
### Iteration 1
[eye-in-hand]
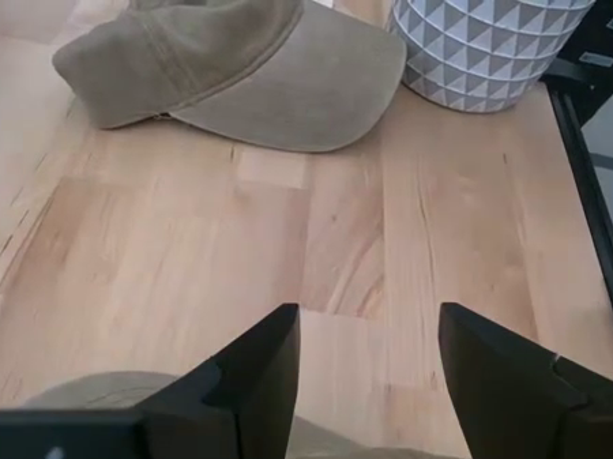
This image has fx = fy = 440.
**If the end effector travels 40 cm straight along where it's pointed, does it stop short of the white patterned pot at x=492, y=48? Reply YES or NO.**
NO

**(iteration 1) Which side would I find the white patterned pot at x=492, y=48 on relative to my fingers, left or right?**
Right


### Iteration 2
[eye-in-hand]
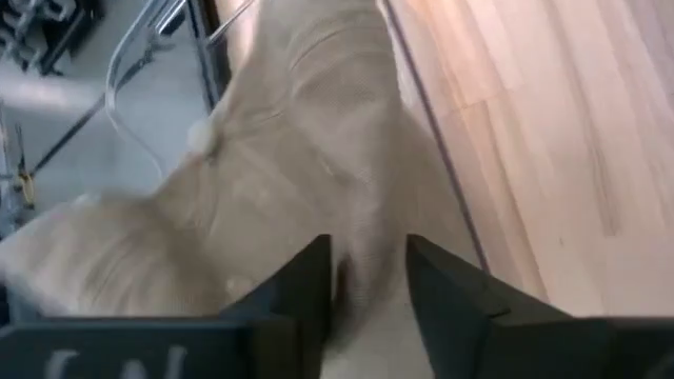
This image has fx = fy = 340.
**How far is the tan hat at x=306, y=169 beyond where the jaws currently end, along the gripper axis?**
4.1 cm


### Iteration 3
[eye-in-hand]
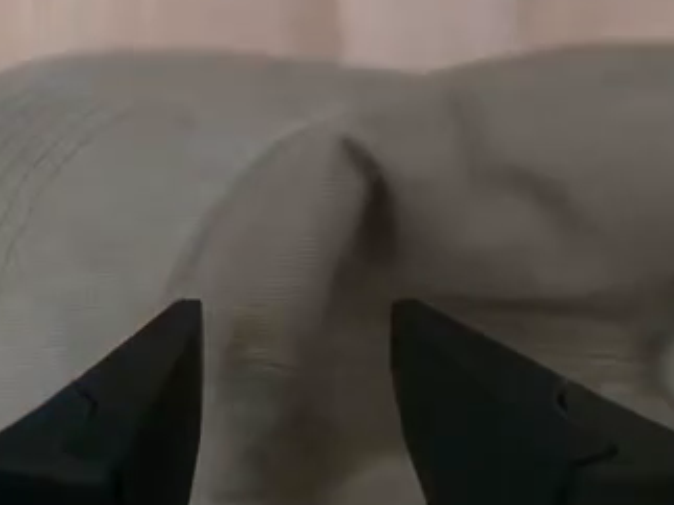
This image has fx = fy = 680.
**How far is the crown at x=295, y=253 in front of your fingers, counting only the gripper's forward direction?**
1.4 cm

